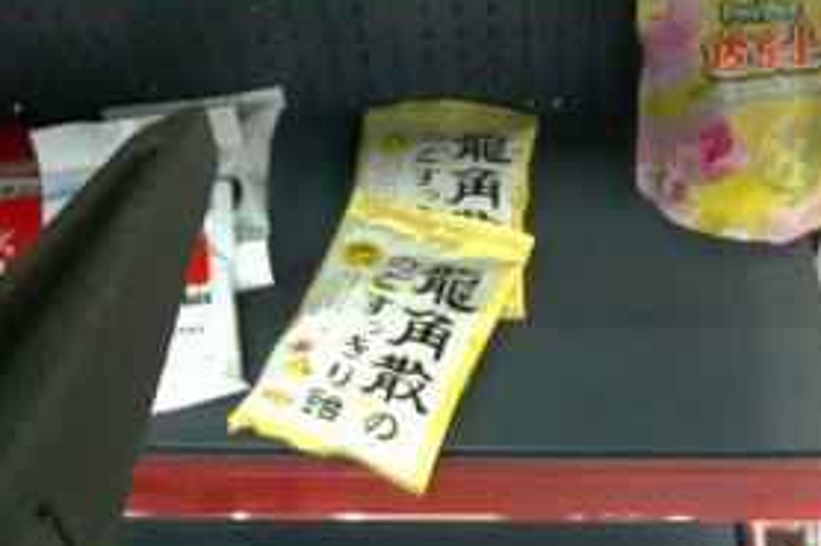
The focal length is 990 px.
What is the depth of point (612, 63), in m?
0.75
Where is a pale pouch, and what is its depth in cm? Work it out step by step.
Position in the image: (376, 352)
Opposite edges: (306, 299), (470, 373)
Size in the image = √((470 − 306)² + (373 − 299)²) = 180 px
Real size ≈ 11.9 cm
Depth = focal length × real size ÷ size in the image = 990 × 11.9 ÷ 180 = 65.5 cm
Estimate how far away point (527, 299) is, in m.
0.67
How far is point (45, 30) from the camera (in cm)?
73.3
